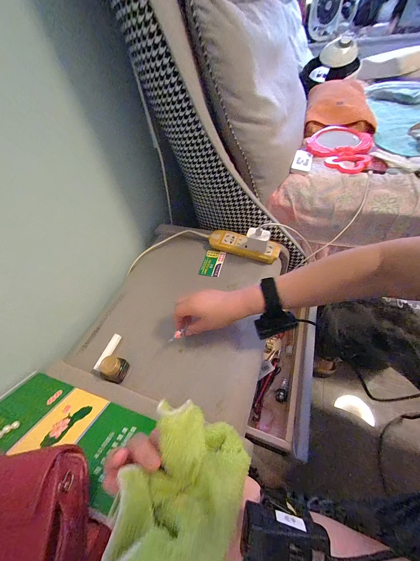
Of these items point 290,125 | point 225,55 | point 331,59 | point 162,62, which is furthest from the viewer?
point 331,59

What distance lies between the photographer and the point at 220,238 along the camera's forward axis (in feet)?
1.88

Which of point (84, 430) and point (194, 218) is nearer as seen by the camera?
point (84, 430)

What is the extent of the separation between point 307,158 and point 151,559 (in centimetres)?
85.3

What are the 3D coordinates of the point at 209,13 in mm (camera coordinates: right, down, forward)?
(-1, -482, 394)

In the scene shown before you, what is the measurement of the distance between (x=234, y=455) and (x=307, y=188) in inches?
25.65

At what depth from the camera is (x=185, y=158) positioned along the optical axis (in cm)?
48.6

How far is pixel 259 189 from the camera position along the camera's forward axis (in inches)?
23.89

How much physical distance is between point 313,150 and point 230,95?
403mm

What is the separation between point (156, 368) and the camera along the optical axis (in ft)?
1.34

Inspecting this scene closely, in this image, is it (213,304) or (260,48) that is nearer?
(213,304)

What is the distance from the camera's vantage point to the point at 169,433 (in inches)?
7.36

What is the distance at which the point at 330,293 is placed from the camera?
34.4 cm

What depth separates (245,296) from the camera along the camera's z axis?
1.170 feet

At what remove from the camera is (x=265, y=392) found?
51.9 centimetres

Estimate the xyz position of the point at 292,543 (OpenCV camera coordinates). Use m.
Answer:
(0.067, 0.215, 0.179)

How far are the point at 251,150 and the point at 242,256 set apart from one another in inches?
10.23

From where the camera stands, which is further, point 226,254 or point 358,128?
point 358,128

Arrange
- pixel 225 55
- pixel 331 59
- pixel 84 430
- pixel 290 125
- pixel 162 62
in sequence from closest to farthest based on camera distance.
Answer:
pixel 84 430 → pixel 162 62 → pixel 225 55 → pixel 290 125 → pixel 331 59

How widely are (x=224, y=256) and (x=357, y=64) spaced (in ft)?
4.49

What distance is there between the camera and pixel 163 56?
1.130 ft

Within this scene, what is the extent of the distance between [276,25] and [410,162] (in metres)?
0.68

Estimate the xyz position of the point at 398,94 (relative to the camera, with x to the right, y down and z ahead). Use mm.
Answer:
(885, -870, 1021)
